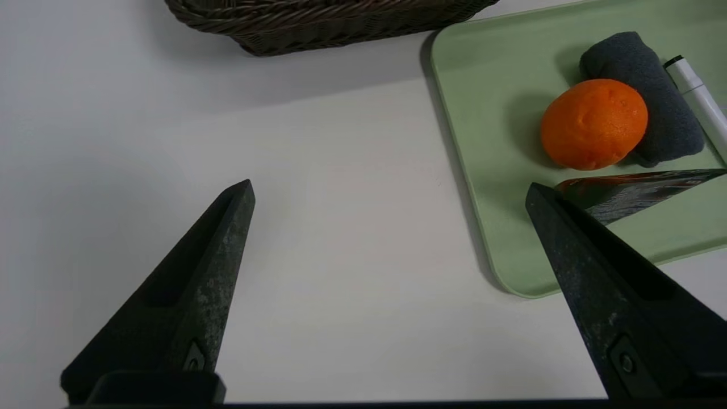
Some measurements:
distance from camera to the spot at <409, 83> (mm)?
Around 355 mm.
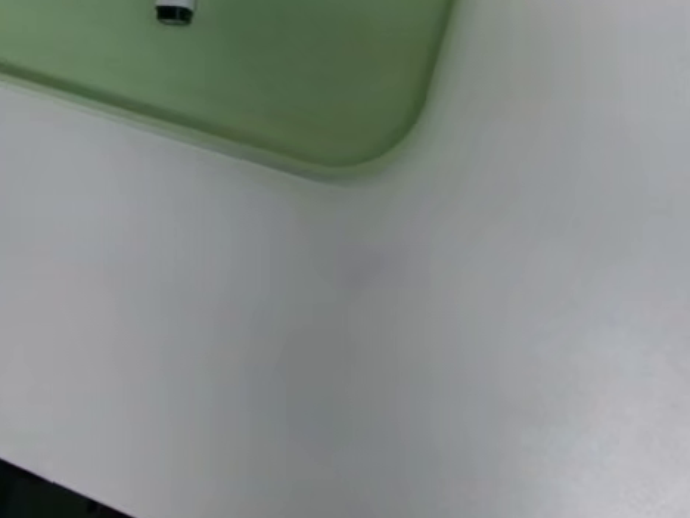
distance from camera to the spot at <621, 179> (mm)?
Around 334 mm.
